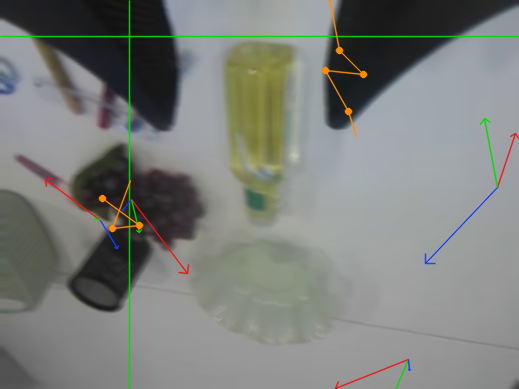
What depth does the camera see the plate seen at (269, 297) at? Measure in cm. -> 64.6
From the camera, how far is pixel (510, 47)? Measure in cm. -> 33.7
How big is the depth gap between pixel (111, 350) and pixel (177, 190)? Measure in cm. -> 44.3
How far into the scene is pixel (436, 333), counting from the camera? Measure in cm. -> 61.0
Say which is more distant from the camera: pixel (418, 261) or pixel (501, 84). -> pixel (418, 261)
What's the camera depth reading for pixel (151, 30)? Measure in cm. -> 9.6
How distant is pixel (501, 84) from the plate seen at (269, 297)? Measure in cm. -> 43.4
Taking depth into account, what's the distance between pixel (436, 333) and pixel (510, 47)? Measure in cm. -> 42.9
